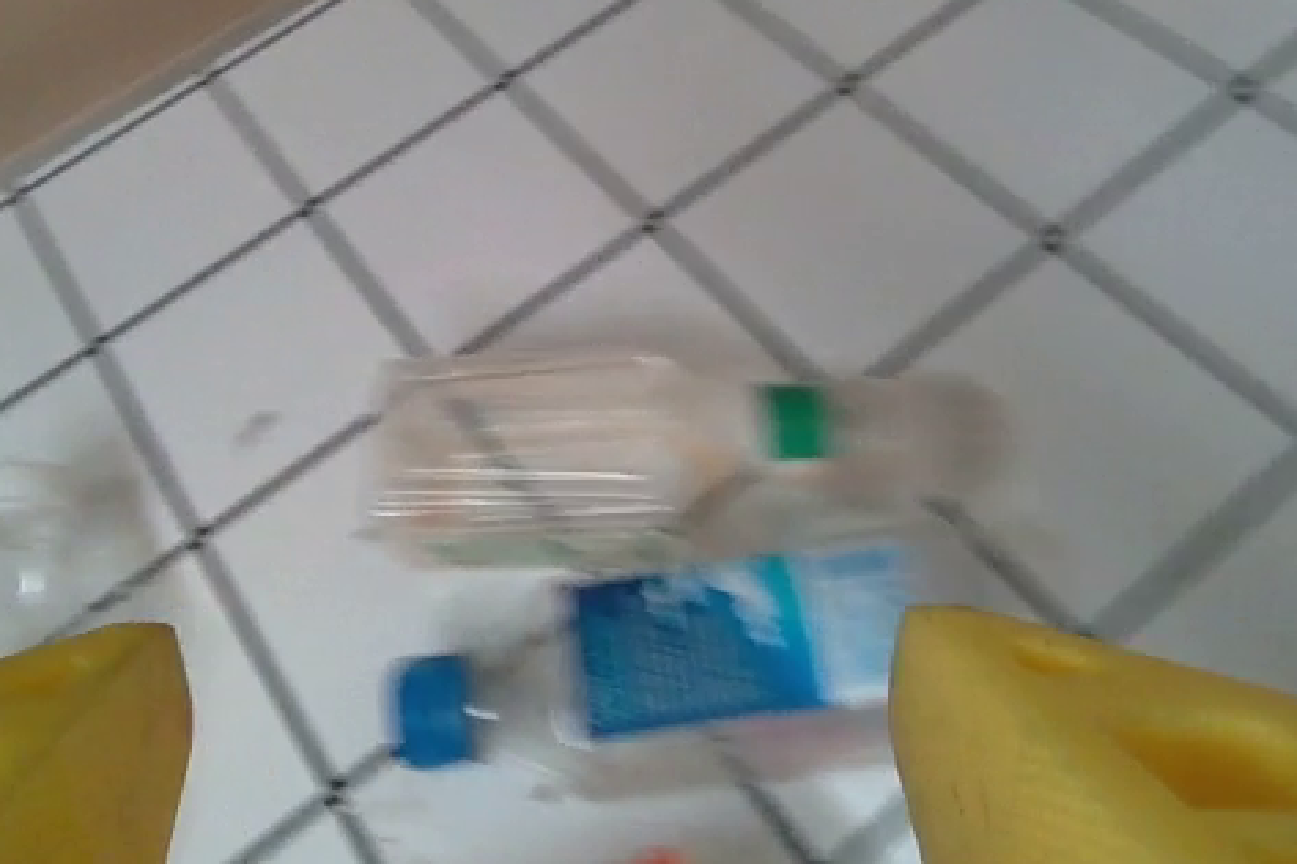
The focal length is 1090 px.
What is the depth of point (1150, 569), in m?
0.316
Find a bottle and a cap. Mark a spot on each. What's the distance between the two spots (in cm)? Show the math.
Bottle: pixel (610, 459), depth ≈ 30.7 cm
Cap: pixel (434, 733), depth ≈ 28.9 cm
Gap across the image ≈ 8.6 cm
Depth gap = 30.7 - 28.9 = 1.8 cm
Distance = √(gap across the image² + depth gap²) = √(8.6² + 1.8²) = 8.8 cm
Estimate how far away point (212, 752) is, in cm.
33.6
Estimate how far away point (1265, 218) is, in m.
0.369
